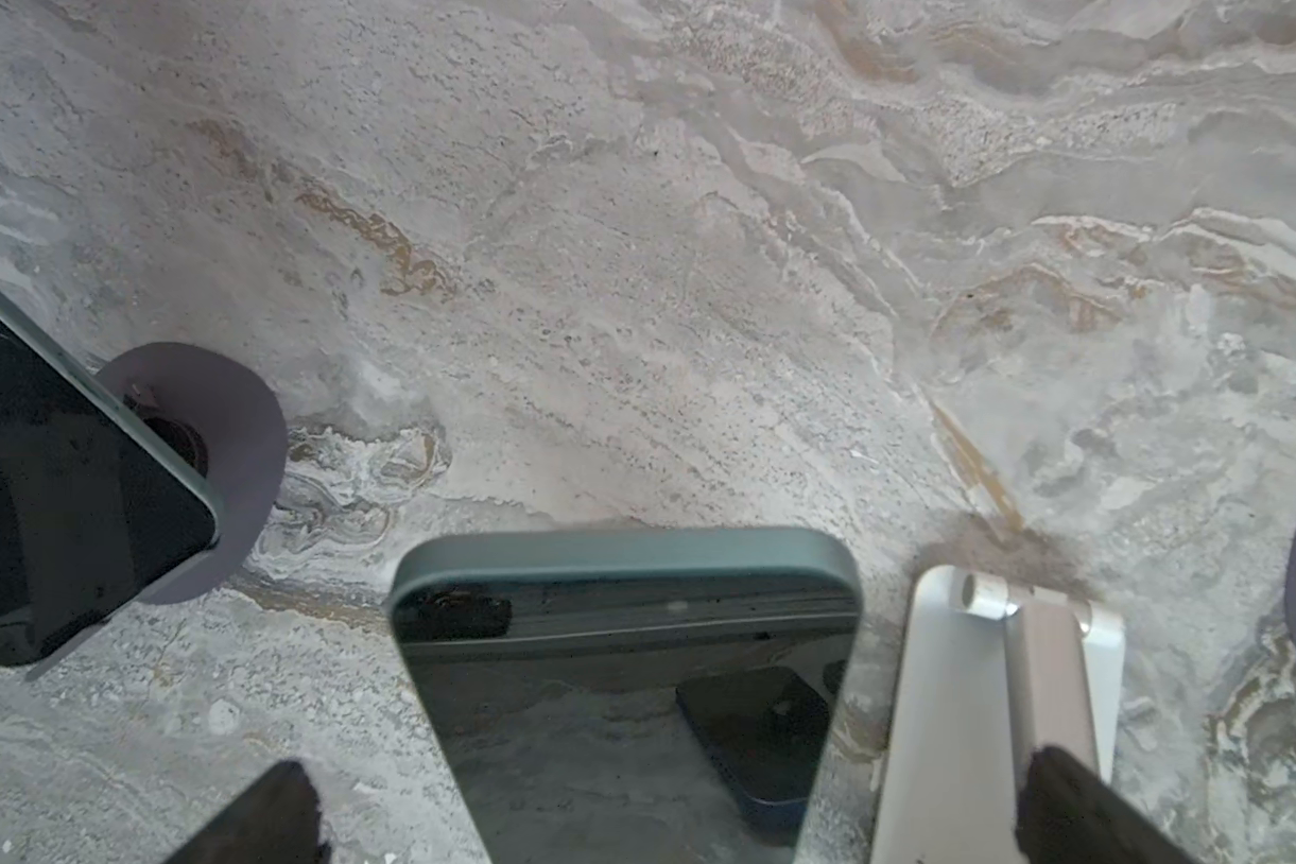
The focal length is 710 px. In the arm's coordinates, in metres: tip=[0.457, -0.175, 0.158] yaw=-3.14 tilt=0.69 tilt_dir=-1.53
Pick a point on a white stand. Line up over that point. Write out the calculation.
White stand: at (932, 825)
Spot straight below the gripper: (664, 742)
Offset right in the image ≈ 0.080 m
Offset up in the image ≈ -0.044 m
Image right, in the arm's axes = (cos(yaw), sin(yaw)) = (cos(-3.14), sin(-3.14)) = (-1.000, -0.002)
Image up, in the arm's axes = (-sin(yaw), cos(yaw)) = (0.002, -1.000)
Move = offset right × image right + offset up × image up = 0.080 × (-1.000, -0.002) + (-0.044) × (0.002, -1.000) = (-0.080, 0.044) m
Goal = tip + move = (0.457, -0.175) + (-0.080, 0.044) = (0.377, -0.131) m
Length of the move = √((-0.080)² + 0.044²) = 0.091 m
Lined up before the move (within 0.02 m)? 0.091 ≥ 0.02, so no
